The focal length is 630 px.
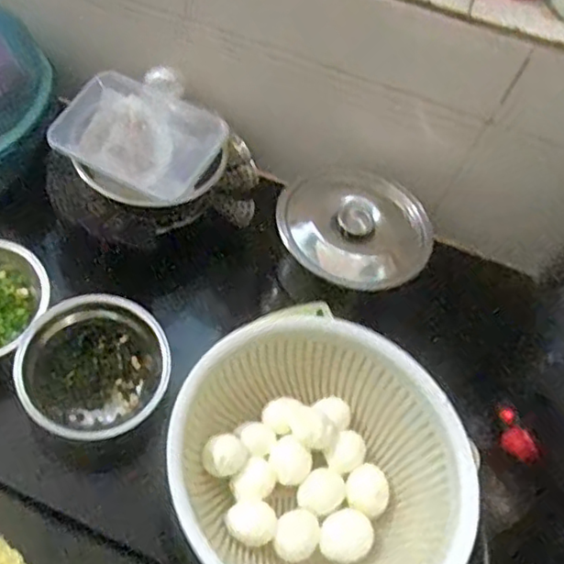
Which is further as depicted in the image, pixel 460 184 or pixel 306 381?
pixel 460 184

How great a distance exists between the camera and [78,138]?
2.092ft

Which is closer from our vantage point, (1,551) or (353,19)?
(1,551)

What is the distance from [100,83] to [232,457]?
0.413 meters

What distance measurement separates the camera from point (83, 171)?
635 millimetres

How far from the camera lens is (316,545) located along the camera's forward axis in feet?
1.788

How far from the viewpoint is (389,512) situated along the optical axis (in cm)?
57.3

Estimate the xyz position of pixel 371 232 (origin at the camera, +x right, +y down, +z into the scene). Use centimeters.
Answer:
(8.9, -5.1, 65.2)

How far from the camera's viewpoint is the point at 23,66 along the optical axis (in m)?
0.709

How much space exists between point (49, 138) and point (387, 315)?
0.465 metres

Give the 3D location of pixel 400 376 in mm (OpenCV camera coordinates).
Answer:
(99, 78, 570)

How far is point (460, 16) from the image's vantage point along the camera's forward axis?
558mm

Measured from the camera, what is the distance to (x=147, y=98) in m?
0.653

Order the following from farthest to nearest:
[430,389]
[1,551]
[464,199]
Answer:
[464,199] → [430,389] → [1,551]

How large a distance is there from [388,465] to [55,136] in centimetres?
45.1

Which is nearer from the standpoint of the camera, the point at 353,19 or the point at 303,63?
the point at 353,19

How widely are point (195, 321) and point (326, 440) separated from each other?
254mm

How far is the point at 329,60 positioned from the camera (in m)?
0.651

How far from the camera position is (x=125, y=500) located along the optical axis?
57.9 cm

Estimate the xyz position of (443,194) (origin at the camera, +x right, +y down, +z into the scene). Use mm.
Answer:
(178, -99, 728)

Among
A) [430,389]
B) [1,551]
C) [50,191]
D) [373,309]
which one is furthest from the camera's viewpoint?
[373,309]

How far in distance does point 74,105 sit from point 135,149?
0.090 metres

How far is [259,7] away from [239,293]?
1.093 ft
